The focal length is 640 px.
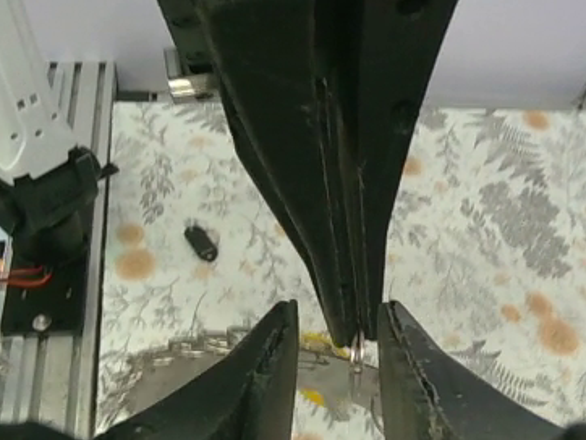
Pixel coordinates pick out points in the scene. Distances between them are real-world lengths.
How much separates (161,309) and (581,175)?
22.64 inches

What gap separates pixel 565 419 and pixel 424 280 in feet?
0.66

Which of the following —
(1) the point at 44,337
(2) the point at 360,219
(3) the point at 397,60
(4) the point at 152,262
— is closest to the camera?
(3) the point at 397,60

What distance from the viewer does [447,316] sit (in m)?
0.66

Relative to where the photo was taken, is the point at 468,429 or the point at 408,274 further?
the point at 408,274

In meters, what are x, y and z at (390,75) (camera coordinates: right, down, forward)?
(0.022, -0.032, 0.142)

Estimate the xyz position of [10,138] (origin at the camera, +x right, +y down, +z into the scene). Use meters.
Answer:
(-0.214, -0.062, 0.500)

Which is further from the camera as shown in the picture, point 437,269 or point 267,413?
point 437,269

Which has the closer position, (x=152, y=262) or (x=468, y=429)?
(x=468, y=429)

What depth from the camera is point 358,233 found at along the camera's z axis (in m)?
0.17

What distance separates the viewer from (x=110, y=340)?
60.1 centimetres

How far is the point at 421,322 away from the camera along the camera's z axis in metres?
0.65

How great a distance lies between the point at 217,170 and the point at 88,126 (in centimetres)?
16.5

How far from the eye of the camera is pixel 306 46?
5.15 inches

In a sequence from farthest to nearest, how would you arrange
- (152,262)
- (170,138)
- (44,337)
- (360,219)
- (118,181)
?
1. (170,138)
2. (118,181)
3. (152,262)
4. (44,337)
5. (360,219)

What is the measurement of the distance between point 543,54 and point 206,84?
33.28 inches

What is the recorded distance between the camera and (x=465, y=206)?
766mm

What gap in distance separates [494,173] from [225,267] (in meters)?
0.38

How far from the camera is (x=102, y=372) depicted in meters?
0.58

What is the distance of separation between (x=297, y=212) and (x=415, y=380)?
0.256 feet

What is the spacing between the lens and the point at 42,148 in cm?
52.1

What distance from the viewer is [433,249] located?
2.347ft

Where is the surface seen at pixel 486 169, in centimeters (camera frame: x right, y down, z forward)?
(25.4, -6.7, 81.5)
